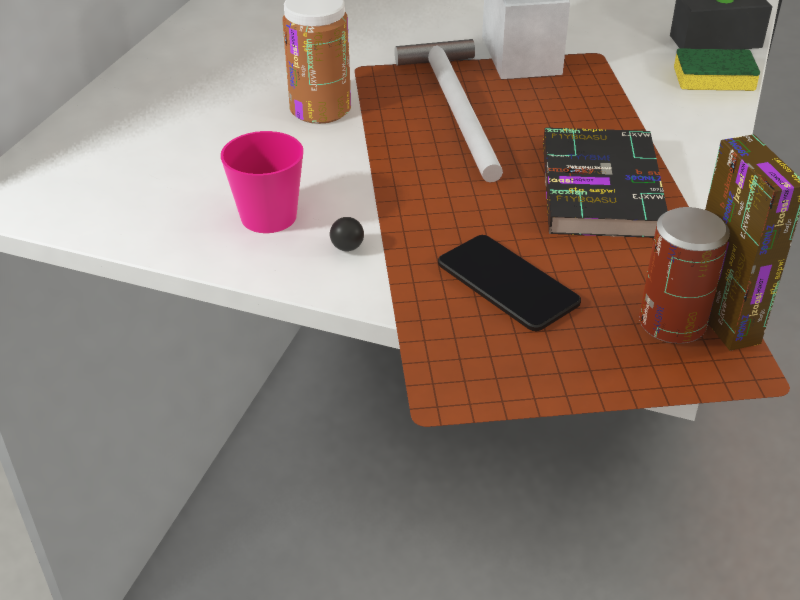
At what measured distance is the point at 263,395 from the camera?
7.367ft

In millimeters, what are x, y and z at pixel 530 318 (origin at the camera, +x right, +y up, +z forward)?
(130, -18, 1033)

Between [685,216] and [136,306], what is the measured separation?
0.993m

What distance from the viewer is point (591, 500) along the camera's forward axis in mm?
2023

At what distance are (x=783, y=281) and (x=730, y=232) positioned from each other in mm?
1690

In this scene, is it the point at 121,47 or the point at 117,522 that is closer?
the point at 121,47

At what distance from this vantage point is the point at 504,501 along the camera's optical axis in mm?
2022

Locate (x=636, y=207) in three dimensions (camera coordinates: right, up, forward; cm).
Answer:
(26.2, 10.2, 115.1)

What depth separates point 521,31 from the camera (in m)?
1.380

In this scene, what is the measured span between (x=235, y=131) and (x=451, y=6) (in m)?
0.467

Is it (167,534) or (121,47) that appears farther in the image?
(167,534)

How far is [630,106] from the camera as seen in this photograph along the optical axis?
136.7 centimetres

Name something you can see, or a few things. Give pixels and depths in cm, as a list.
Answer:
- book (602, 182): 118.9 cm
- can (683, 274): 95.7 cm

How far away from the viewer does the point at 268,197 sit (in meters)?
1.118

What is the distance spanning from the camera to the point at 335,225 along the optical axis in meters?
1.113

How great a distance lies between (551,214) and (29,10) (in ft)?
2.249

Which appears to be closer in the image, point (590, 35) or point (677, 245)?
point (677, 245)

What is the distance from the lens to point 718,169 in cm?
96.4
